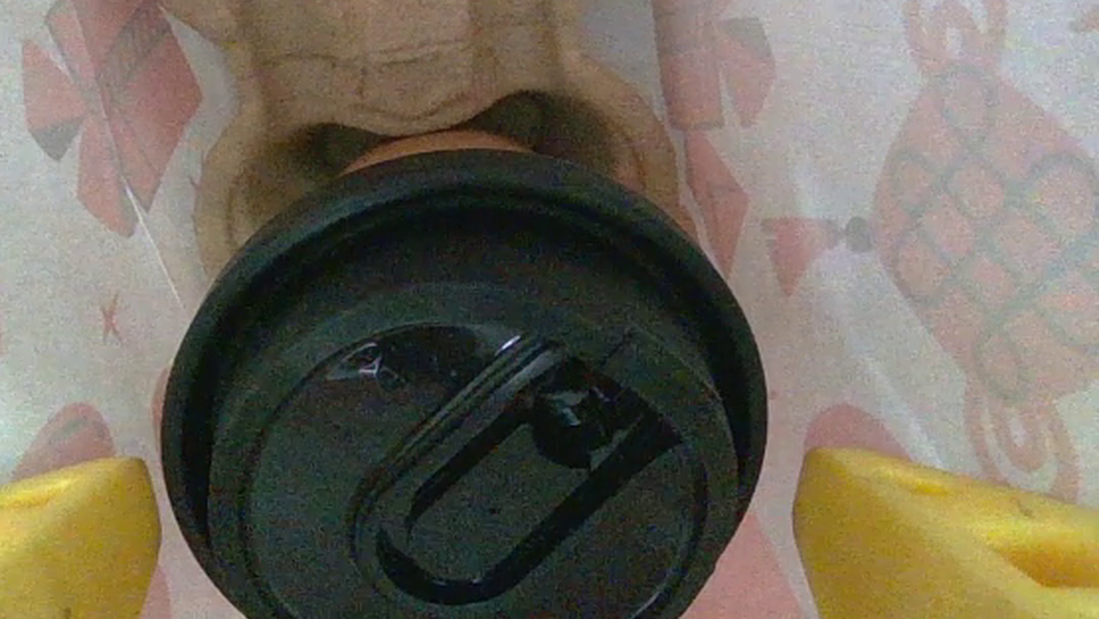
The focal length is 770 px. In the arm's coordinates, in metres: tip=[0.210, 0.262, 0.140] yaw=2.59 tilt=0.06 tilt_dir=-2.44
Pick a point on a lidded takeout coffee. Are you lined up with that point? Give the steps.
Lidded takeout coffee: pixel (463, 410)
Spot straight below the gripper: (476, 457)
Error right in the picture ~ -0.001 m
Error up in the picture ~ 0.008 m
Picture right, in the arm's axes = (cos(yaw), sin(yaw)) = (cos(2.59), sin(2.59)) = (-0.852, 0.524)
Picture up, in the arm's axes = (-sin(yaw), cos(yaw)) = (-0.524, -0.852)
Move = error right * picture right + error up * picture up = -0.001 * (-0.852, 0.524) + 0.008 * (-0.524, -0.852) = (-0.003, -0.007) m
Goal = tip + move = (0.210, 0.262) + (-0.003, -0.007) = (0.207, 0.255) m
Length of the move = sqrt((-0.003)**2 + (-0.007)**2) = 0.008 m
Lined up (within 0.02 m)? 0.008 < 0.02, so yes
